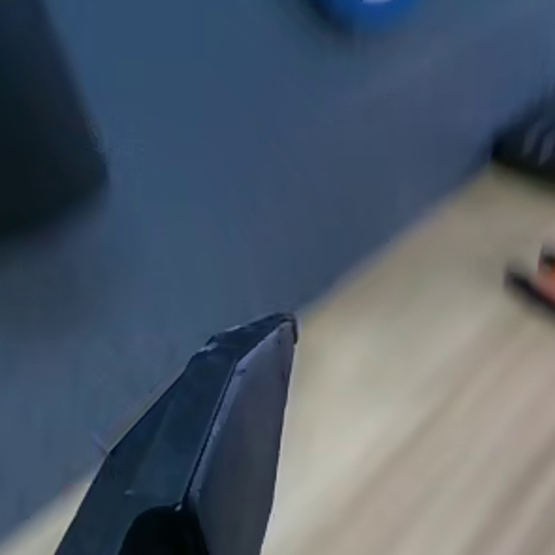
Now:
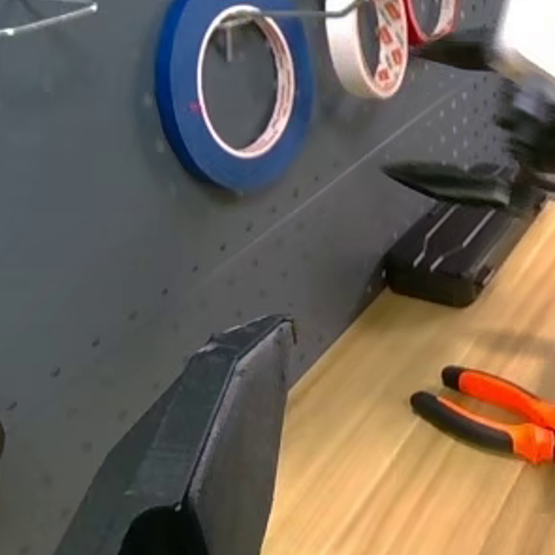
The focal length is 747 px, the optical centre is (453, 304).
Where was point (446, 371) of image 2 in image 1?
[544, 254]
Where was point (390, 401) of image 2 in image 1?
[483, 271]
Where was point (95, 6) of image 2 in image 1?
out of view
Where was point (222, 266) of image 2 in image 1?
[333, 106]
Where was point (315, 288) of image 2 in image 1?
[420, 153]
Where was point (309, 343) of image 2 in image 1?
[409, 208]
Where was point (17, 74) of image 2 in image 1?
out of view
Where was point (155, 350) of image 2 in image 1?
[259, 178]
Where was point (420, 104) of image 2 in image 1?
out of view
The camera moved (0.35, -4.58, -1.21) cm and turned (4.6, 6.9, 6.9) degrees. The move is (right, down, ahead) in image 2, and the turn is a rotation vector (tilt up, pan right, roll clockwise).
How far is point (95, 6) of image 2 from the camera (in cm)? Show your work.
Match in image 1: out of view, so can't triangulate
Depth by eye ≈ 32.6 cm
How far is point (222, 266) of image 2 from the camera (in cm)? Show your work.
Match in image 1: (333, 106)
Lens distortion: small
Corrected for the turn = (333, 106) rotated by (-4.6, -6.9, -6.9) degrees = (222, 186)
Shift in y = 186 - 266 = -80 px
Pixels from centre = 186 - 304 = -118 px
Depth = (focal length × move down - pixels from centre × move ahead) / shift = (747 × (-4.58) - (-118) × (-1.21)) / (-80) = (-3421.26 - 142.78) / (-80) = -3564.04 / (-80) = 44.6 cm
